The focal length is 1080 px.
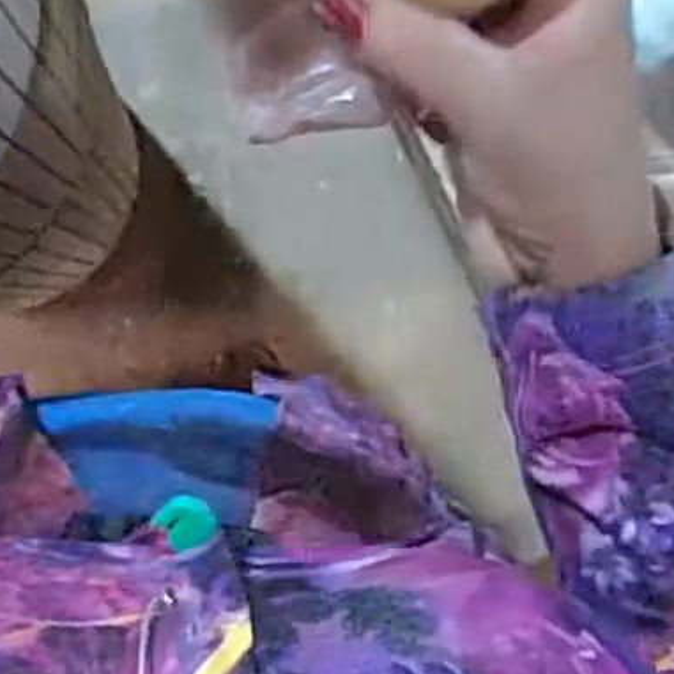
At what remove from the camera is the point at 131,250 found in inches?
44.62

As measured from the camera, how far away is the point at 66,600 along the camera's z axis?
219 millimetres

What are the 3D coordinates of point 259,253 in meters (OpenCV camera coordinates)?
(-0.093, -0.098, 1.271)

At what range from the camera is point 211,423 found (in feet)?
1.176

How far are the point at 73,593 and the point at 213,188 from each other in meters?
1.076

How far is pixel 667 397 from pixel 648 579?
5.2cm

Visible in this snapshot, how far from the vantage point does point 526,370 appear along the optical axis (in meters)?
0.318

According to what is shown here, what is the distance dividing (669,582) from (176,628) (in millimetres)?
154

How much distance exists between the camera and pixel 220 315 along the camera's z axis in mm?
1189

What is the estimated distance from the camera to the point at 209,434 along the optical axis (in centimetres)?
34.9

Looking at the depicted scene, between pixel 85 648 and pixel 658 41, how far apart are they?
31.4 cm

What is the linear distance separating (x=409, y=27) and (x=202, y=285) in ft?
2.974

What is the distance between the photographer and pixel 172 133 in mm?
1265

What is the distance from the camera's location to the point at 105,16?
125.9 centimetres

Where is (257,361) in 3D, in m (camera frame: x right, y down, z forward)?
(-0.091, 0.028, 1.218)

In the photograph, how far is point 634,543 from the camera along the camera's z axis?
0.304m

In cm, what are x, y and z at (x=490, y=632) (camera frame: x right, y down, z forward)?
(3.2, 6.2, 22.8)
